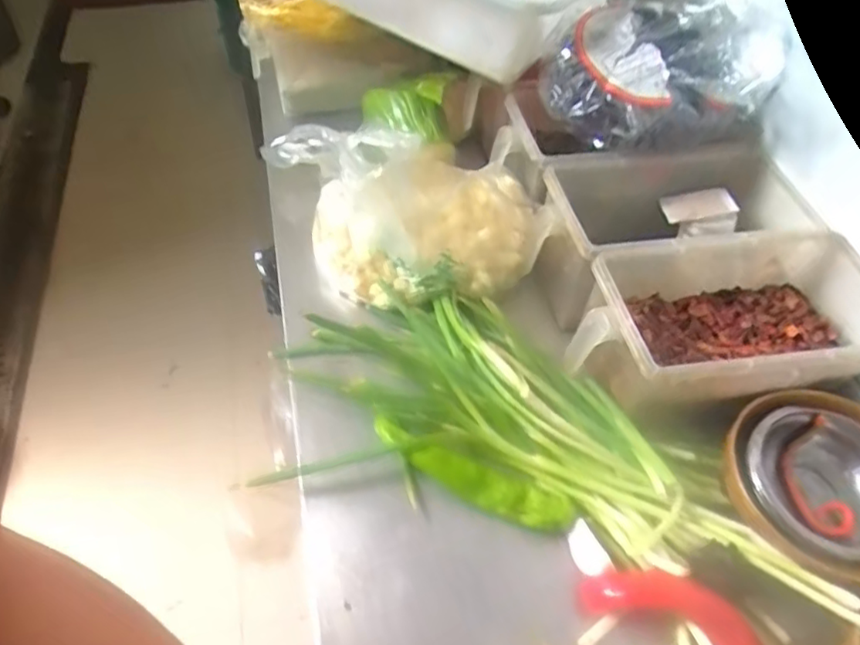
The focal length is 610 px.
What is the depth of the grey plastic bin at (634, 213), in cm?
74.5
